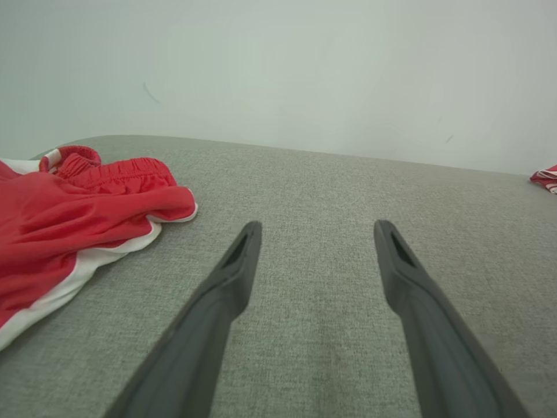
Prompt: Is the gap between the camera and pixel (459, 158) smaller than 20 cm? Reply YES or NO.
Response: NO

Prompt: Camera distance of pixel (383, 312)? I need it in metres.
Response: 0.157 m

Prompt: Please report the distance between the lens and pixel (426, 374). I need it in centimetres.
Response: 5.7 cm

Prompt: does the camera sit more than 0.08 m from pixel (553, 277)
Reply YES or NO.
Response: YES

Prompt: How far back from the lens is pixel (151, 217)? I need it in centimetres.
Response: 19.4 cm

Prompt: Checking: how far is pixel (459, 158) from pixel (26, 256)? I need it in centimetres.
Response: 61.9 cm

